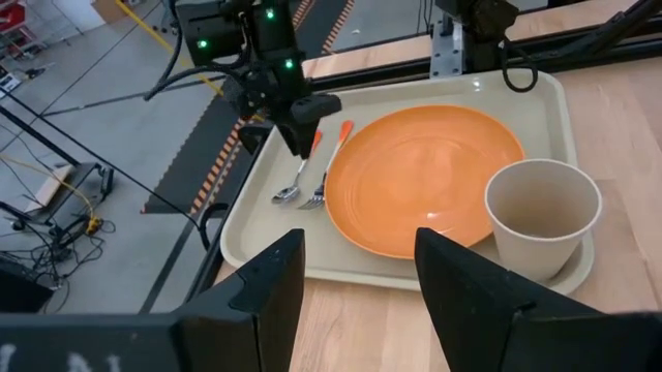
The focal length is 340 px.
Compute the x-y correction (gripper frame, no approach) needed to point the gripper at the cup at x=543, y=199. right by 185mm, then down by 60mm
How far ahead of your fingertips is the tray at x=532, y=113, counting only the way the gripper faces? approx. 359mm
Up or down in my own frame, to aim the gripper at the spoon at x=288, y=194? down
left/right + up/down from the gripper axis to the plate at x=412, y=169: right by 97mm, then down by 78mm
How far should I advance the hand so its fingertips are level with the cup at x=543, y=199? approx. 192mm
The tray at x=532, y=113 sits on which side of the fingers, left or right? right
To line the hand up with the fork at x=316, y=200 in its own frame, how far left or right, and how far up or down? left by 37mm, then down by 129mm
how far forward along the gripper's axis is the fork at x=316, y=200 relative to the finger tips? approx. 360mm
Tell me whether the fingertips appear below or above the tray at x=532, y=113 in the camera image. below
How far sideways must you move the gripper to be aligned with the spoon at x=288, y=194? left by 82mm
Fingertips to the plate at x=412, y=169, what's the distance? approx. 369mm
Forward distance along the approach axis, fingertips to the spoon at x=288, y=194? approx. 388mm
